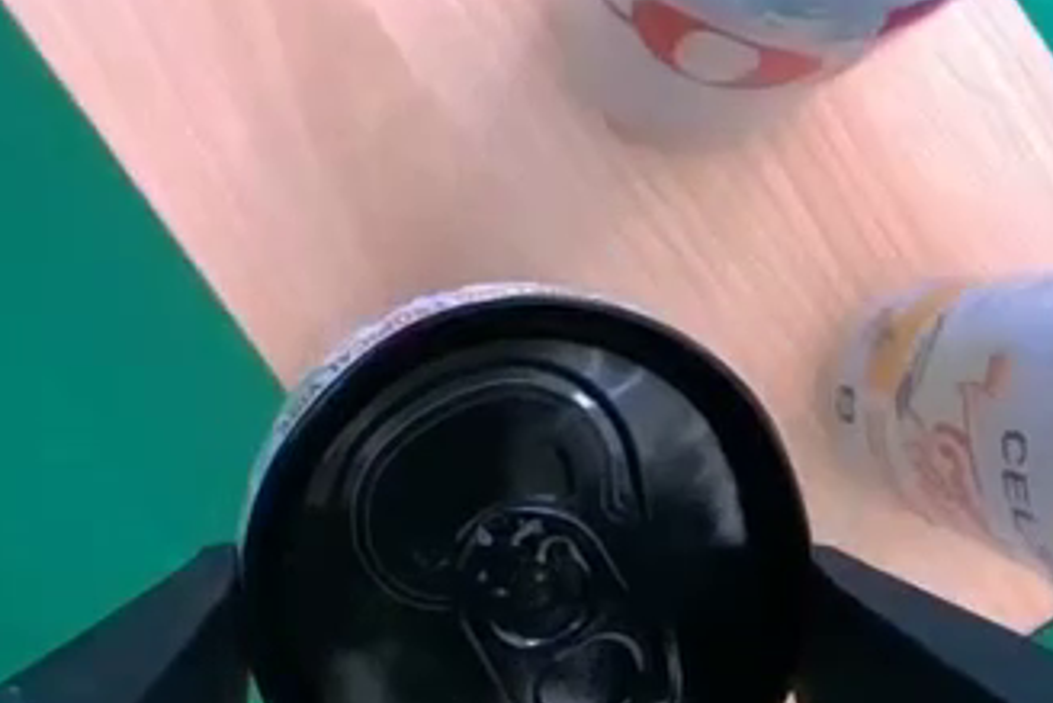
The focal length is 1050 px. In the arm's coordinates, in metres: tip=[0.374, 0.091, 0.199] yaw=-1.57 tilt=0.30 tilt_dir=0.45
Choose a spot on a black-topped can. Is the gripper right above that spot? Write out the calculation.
Black-topped can: pixel (528, 576)
Where the gripper would land: (551, 611)
Gap right in the picture ≈ -0.002 m
Gap up in the picture ≈ 0.006 m
Picture right, in the arm's axes = (cos(yaw), sin(yaw)) = (cos(-1.57), sin(-1.57)) = (0.001, -1.000)
Picture up, in the arm's axes = (-sin(yaw), cos(yaw)) = (1.000, 0.001)
Move = gap right × picture right + gap up × picture up = -0.002 × (0.001, -1.000) + 0.006 × (1.000, 0.001) = (0.006, 0.002) m
Goal = tip + move = (0.374, 0.091) + (0.006, 0.002) = (0.380, 0.093) m
Length of the move = √(0.006² + 0.002²) = 0.006 m
Lined up (within 0.02 m)? 0.006 < 0.02, so yes
